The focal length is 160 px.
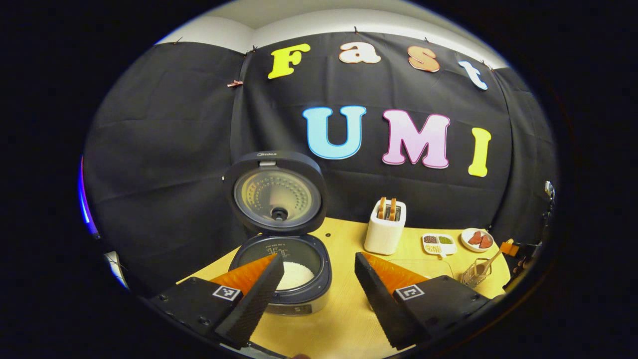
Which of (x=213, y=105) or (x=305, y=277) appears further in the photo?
(x=213, y=105)

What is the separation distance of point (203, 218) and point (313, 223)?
75.5 cm

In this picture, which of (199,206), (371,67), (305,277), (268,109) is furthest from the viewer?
(268,109)

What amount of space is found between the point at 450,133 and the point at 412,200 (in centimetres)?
44.2

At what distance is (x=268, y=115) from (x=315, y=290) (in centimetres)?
97.9

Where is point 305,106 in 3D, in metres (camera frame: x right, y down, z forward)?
(-0.075, -0.484, 0.790)

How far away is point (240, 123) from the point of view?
90.6cm

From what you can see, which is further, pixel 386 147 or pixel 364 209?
pixel 364 209

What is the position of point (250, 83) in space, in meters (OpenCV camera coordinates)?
(-0.476, -0.792, 0.828)

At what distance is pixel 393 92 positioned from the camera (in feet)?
2.015

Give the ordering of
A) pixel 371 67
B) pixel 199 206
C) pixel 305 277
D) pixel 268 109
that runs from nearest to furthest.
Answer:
pixel 305 277, pixel 371 67, pixel 199 206, pixel 268 109

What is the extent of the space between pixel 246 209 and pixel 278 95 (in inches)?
32.52

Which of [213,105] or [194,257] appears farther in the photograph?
[213,105]

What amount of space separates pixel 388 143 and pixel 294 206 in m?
0.565

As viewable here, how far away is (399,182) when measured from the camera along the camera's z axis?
2.282 feet

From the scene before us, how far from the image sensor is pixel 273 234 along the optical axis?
40.9cm

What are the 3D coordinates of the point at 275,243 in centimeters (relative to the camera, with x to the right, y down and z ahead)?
(-11.9, 18.9, 40.4)

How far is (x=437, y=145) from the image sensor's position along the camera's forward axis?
0.589m

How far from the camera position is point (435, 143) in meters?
0.592

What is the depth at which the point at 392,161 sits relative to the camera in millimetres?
693

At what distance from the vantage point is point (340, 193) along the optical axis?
80.9 centimetres

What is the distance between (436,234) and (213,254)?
1264 millimetres

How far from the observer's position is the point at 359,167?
2.475 feet
